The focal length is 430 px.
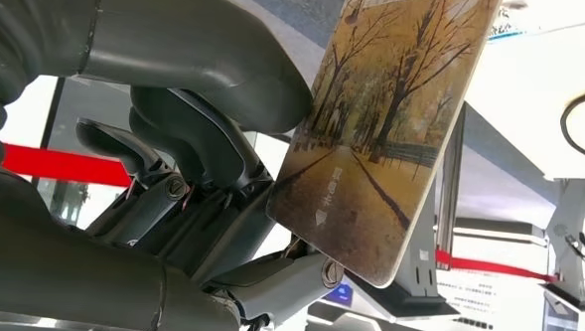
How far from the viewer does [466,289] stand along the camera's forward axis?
720.8cm

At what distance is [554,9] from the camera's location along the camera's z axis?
0.512 feet

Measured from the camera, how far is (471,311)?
7087 mm

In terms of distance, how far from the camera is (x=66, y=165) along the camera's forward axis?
2.439ft
